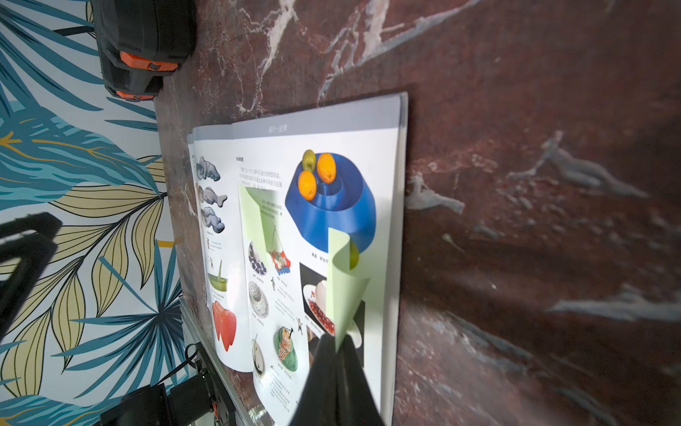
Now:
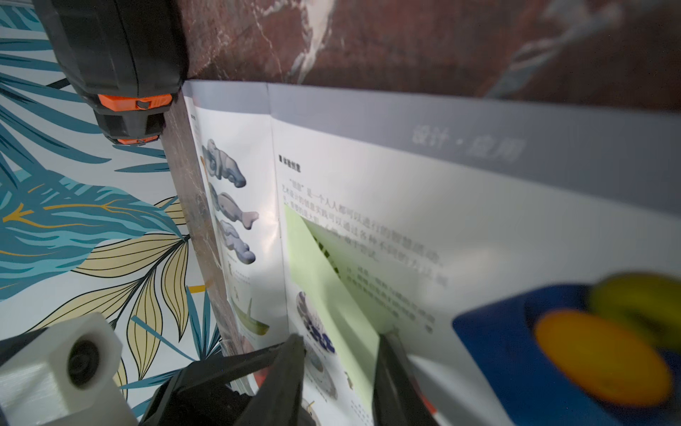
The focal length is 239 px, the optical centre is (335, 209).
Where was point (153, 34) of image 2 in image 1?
[175, 20]
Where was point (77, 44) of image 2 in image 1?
[121, 16]
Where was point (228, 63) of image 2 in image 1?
[226, 52]
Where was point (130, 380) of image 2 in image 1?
[88, 315]
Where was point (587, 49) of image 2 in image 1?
[339, 79]
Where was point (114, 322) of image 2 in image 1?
[81, 258]
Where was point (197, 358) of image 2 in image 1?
[155, 308]
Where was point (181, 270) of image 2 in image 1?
[153, 224]
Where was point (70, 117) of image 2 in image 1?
[71, 63]
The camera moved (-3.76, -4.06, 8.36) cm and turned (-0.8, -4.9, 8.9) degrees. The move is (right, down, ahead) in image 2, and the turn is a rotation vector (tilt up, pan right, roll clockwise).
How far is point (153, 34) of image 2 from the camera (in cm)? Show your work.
In image 1: (175, 20)
Lens distortion: small, but non-square pixels can throw off triangulation
Depth ≈ 17.3 cm
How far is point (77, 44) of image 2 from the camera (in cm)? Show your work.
In image 1: (121, 16)
Lens distortion: small, but non-square pixels can throw off triangulation
Depth ≈ 15.1 cm
